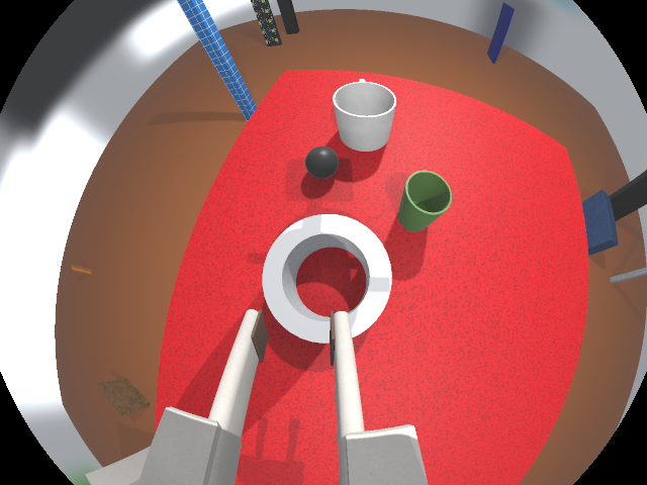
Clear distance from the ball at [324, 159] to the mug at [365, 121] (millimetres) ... 30 millimeters
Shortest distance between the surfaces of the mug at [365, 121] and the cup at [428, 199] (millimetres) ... 78 millimeters
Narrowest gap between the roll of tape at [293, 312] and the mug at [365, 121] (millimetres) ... 113 millimeters
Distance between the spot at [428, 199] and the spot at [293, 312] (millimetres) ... 180 millimeters
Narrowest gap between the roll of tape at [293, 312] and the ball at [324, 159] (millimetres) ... 60 millimeters
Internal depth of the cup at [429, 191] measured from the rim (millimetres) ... 56 millimeters
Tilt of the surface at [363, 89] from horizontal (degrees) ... 88°
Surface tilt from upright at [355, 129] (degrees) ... 3°
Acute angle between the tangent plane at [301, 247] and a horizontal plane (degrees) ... 89°
